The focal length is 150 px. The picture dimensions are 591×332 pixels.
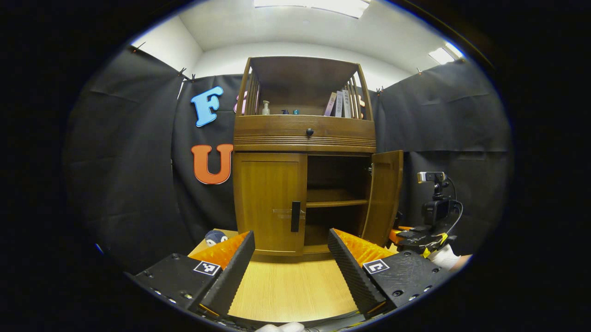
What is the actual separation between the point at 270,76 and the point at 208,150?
648mm

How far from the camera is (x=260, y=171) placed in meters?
0.50

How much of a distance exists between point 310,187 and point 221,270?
0.76 metres

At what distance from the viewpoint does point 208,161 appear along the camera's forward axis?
86.1 cm

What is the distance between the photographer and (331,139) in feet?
1.60

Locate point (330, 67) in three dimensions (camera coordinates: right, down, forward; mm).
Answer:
(183, -574, 558)

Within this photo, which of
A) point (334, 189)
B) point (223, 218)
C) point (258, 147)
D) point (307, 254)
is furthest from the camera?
point (223, 218)

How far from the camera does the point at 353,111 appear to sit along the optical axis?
641mm

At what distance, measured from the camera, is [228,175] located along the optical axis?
34.89 inches

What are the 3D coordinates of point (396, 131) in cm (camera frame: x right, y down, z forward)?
(84.9, -35.3, 97.2)

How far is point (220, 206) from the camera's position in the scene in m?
0.89

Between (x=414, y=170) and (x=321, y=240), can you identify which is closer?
(x=321, y=240)

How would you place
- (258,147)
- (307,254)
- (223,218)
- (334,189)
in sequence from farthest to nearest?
1. (223,218)
2. (334,189)
3. (307,254)
4. (258,147)

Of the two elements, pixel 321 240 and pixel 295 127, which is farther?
pixel 321 240

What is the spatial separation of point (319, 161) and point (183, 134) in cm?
95.0

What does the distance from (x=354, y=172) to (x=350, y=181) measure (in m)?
0.08

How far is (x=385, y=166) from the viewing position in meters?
0.42

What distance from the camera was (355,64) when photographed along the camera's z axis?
499 mm

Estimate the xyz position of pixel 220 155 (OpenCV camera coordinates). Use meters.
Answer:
(-0.477, -0.100, 0.871)

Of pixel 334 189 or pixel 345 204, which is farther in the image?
pixel 334 189

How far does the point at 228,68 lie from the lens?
851mm

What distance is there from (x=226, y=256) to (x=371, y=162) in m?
0.56

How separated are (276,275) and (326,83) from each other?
1.12m
